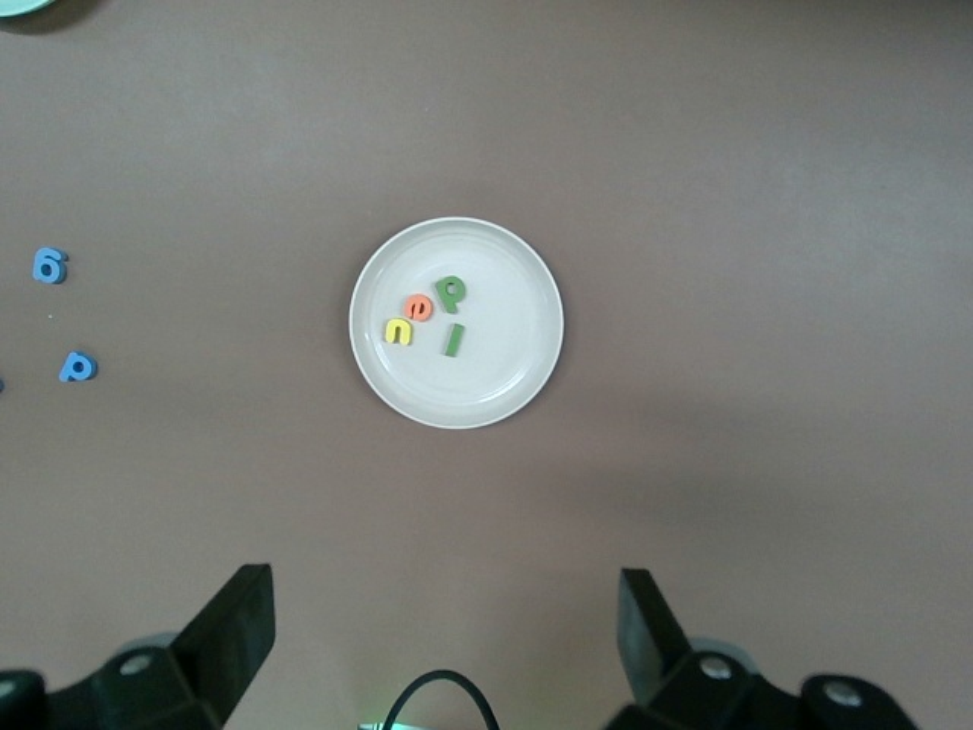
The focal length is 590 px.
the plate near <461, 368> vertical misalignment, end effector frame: Up: 1.1 cm
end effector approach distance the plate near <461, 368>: 41.4 cm
